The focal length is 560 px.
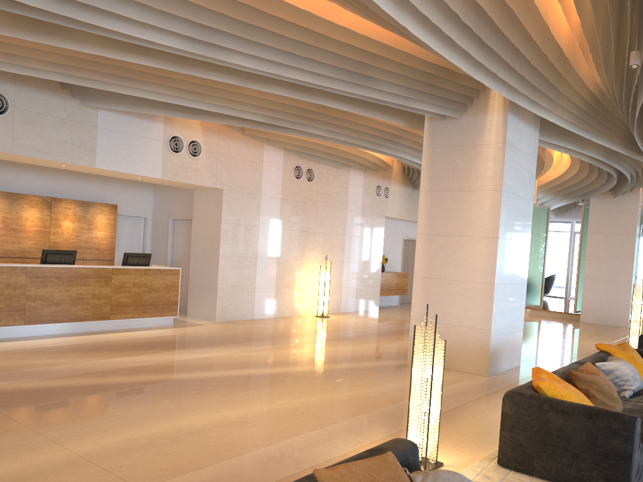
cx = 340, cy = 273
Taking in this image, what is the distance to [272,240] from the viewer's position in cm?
1197

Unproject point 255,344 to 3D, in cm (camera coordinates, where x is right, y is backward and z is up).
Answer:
(-133, -873, -112)

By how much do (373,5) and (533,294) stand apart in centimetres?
1441

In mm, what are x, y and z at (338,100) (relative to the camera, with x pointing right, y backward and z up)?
(-27, -7565, 2352)

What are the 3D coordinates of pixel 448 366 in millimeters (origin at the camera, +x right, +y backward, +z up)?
(1509, -7834, -1319)

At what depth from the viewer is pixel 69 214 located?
10698 millimetres

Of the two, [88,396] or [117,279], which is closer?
[88,396]

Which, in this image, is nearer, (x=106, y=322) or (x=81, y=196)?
(x=106, y=322)

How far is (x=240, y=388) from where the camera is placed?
6.04 meters

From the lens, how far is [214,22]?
5.48 meters

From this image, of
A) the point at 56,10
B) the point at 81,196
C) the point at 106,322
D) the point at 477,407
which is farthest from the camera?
the point at 81,196

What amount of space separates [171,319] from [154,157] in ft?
9.45

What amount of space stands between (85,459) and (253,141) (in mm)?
8447

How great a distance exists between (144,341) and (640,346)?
7602mm

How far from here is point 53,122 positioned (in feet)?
26.8

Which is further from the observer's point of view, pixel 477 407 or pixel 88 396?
pixel 477 407

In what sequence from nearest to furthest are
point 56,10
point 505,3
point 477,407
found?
point 56,10
point 505,3
point 477,407

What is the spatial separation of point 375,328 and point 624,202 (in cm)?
849

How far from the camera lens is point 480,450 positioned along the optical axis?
457 cm

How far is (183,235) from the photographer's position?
12020 millimetres

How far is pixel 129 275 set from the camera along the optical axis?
30.7 ft

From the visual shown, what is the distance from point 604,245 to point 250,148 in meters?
10.2

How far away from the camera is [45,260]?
8619 millimetres
